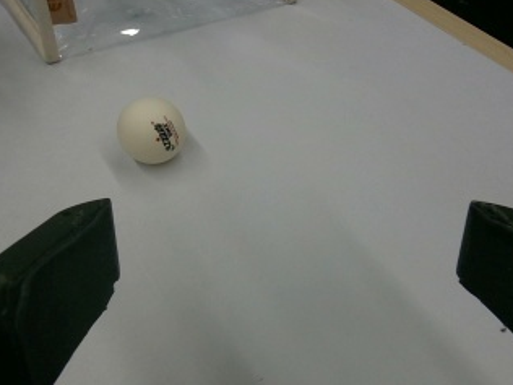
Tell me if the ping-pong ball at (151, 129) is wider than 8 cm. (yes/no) no
